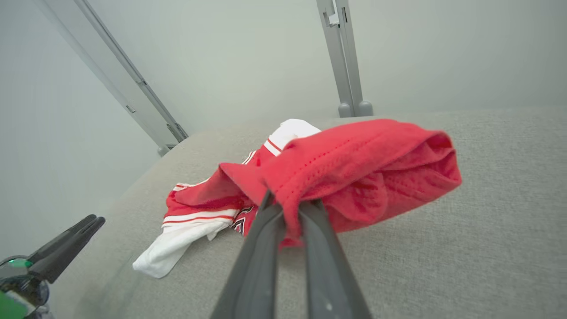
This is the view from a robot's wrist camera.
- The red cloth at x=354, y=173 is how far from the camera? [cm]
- Somewhere near 9.5 centimetres.
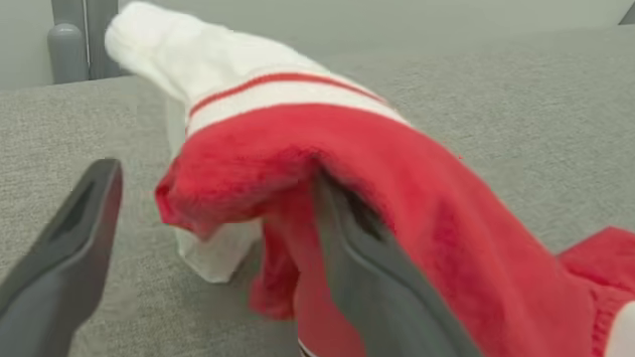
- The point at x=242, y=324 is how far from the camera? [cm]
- Somewhere near 17.9 centimetres.
